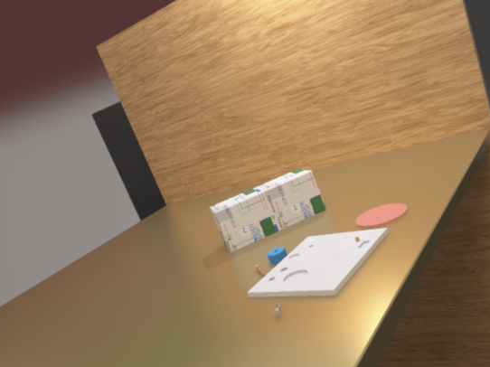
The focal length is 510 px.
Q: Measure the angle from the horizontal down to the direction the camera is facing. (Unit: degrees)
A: about 10°
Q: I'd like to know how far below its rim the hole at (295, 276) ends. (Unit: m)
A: about 0.005 meters
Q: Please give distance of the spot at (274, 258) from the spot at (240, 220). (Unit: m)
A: about 0.180 meters
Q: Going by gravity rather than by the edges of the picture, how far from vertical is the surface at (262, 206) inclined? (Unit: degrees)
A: about 0°
